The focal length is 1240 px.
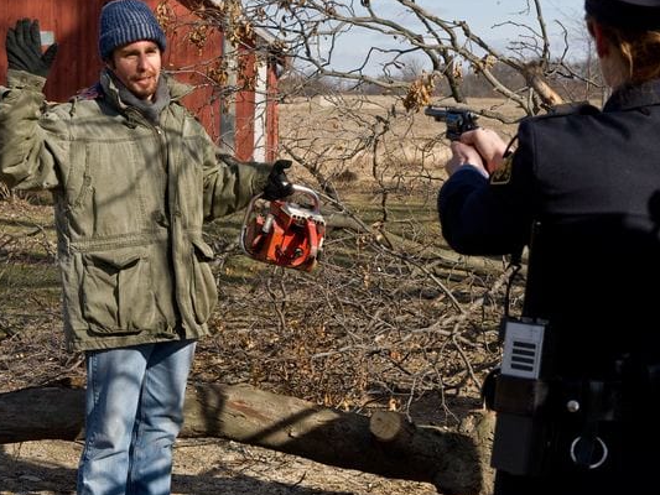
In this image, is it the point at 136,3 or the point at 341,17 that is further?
the point at 341,17

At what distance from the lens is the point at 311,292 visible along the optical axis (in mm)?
6182

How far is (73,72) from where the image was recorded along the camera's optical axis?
18.1 metres

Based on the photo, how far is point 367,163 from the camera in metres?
6.85

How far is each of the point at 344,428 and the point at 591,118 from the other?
2.66m

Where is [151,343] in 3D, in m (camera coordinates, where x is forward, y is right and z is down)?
(3.85, -0.55, 0.30)

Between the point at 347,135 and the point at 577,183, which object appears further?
the point at 347,135

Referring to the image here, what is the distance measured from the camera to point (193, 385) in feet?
15.8

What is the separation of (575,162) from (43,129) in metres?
2.08

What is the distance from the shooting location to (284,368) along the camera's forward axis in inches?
239

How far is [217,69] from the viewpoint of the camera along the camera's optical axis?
6.37m

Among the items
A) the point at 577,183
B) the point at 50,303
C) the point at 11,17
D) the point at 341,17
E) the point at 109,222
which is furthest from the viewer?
the point at 11,17

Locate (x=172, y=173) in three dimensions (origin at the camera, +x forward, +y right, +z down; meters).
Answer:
(3.93, -0.50, -0.23)

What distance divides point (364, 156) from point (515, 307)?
115 cm

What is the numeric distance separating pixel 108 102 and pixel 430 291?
10.5 feet

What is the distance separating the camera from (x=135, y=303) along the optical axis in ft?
12.5

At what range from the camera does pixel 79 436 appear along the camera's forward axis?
15.2 feet

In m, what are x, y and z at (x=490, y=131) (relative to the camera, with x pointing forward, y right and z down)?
(2.51, 0.33, -0.24)

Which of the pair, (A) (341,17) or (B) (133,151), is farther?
(A) (341,17)

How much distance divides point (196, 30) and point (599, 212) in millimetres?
4578

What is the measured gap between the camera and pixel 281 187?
163 inches

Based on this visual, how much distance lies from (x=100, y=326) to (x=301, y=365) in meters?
2.32

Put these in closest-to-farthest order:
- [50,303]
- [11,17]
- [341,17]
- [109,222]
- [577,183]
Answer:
1. [577,183]
2. [109,222]
3. [341,17]
4. [50,303]
5. [11,17]
